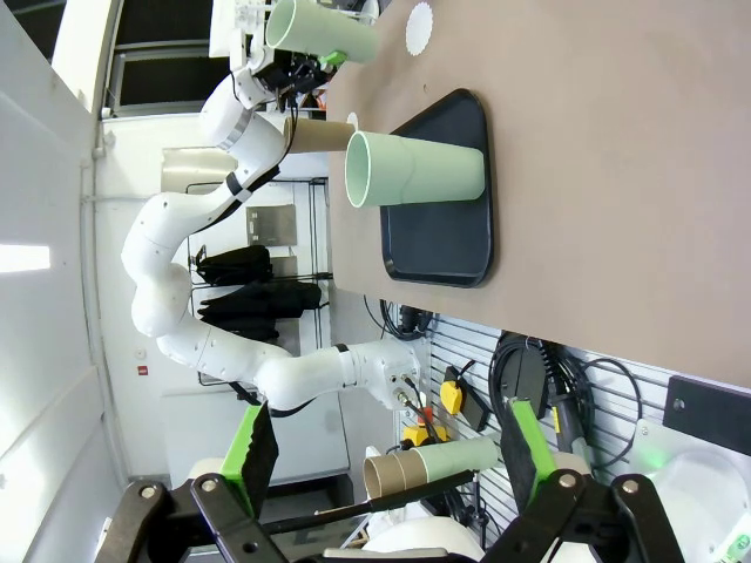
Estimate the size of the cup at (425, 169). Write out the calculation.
Actual span ≈ 17.0 cm
Edges: (345, 169), (484, 169)
Span in the image = 484 − 345 = 139 px
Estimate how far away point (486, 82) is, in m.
0.473
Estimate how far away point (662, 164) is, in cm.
27.3
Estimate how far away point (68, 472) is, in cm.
240.7
